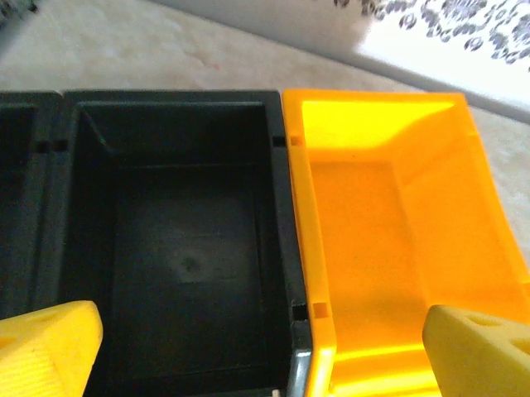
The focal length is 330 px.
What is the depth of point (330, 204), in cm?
25.3
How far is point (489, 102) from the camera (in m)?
0.310
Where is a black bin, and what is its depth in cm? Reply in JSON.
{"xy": [170, 231], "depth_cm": 23.1}
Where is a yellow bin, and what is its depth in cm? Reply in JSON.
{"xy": [403, 231], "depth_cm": 25.3}
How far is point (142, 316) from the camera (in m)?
0.210
